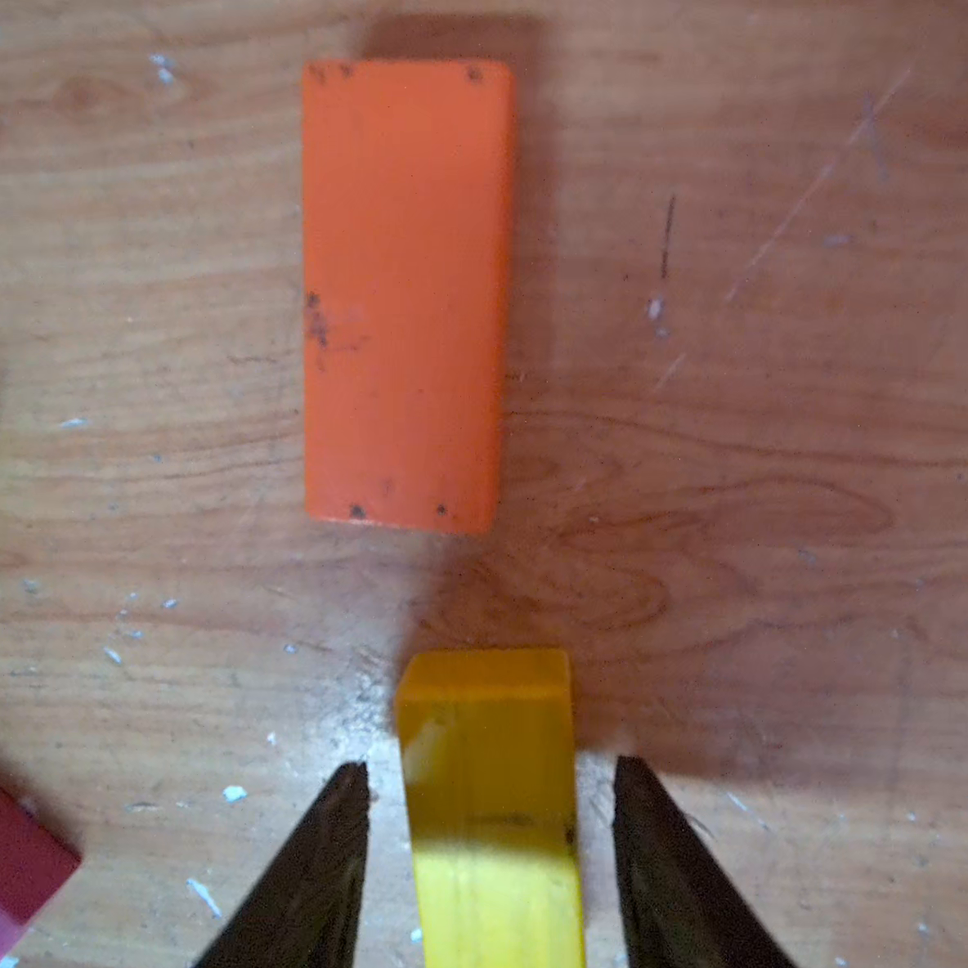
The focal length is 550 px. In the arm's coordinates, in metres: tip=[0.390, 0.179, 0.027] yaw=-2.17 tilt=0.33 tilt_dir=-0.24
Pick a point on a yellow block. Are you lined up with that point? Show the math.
Yellow block: at (486, 730)
Where the gripper would land: (497, 791)
Gap right in the picture ~ -0.001 m
Gap up in the picture ~ 0.015 m
Picture right, in the arm's axes = (cos(yaw), sin(yaw)) = (cos(-2.17), sin(-2.17)) = (-0.564, -0.826)
Picture up, in the arm's axes = (-sin(yaw), cos(yaw)) = (0.826, -0.564)
Move = gap right * picture right + gap up * picture up = -0.001 * (-0.564, -0.826) + 0.015 * (0.826, -0.564) = (0.013, -0.008) m
Goal = tip + move = (0.390, 0.179) + (0.013, -0.008) = (0.403, 0.171) m
Distance to move = sqrt(0.013**2 + (-0.008)**2) = 0.015 m
Lined up (within 0.02 m)? 0.015 < 0.02, so yes
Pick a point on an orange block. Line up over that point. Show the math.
Orange block: at (409, 127)
Where the gripper would land: (497, 791)
Gap right in the picture ~ -0.012 m
Gap up in the picture ~ 0.097 m
Picture right, in the arm's axes = (cos(yaw), sin(yaw)) = (cos(-2.17), sin(-2.17)) = (-0.564, -0.826)
Picture up, in the arm's axes = (-sin(yaw), cos(yaw)) = (0.826, -0.564)
Move = gap right * picture right + gap up * picture up = -0.012 * (-0.564, -0.826) + 0.097 * (0.826, -0.564) = (0.087, -0.045) m
Goal = tip + move = (0.390, 0.179) + (0.087, -0.045) = (0.477, 0.134) m
Distance to move = sqrt(0.087**2 + (-0.045)**2) = 0.098 m
Lined up before moving (within 0.02 m)? 0.098 >= 0.02, so no
